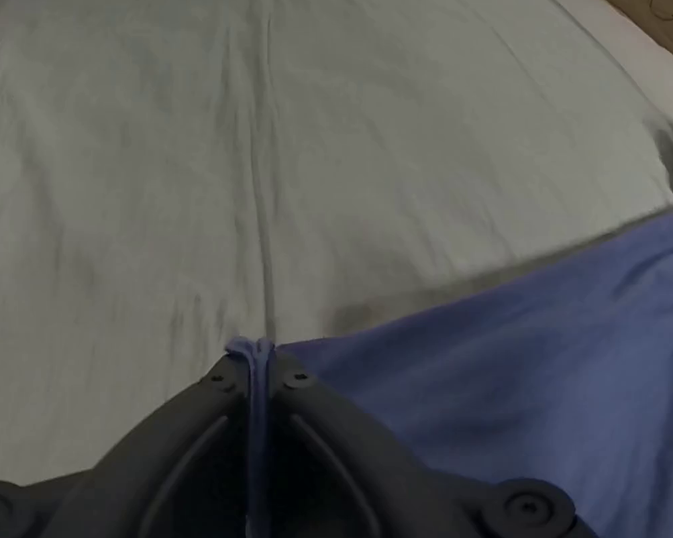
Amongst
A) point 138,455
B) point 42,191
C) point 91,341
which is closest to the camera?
point 138,455

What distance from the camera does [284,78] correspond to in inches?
10.96

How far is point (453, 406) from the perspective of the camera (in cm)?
17.7

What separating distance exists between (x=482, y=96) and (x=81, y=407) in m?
0.363

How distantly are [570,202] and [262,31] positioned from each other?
0.310 meters

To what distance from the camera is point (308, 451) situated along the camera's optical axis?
0.078m

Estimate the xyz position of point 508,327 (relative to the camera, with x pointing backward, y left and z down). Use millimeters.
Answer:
(-196, -93, 33)

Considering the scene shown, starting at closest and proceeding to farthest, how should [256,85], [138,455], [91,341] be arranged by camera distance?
1. [138,455]
2. [91,341]
3. [256,85]

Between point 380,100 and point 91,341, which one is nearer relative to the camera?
point 91,341

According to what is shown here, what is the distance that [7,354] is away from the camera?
15.1 centimetres

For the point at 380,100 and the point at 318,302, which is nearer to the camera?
the point at 318,302

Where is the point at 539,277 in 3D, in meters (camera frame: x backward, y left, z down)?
(-0.213, -0.122, 0.009)

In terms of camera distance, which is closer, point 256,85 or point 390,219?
point 390,219

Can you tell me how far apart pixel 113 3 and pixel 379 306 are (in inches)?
18.54

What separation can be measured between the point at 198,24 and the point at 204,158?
200 mm

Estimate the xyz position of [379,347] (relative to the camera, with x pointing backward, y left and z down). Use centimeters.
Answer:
(-18.4, -2.1, 3.8)

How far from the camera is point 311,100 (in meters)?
0.268

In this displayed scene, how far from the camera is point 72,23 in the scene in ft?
1.000

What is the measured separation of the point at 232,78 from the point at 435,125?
0.166 meters

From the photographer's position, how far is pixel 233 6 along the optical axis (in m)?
0.337

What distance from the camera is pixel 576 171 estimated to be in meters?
0.272

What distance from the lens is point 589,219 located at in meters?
0.250

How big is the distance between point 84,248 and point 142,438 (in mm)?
166
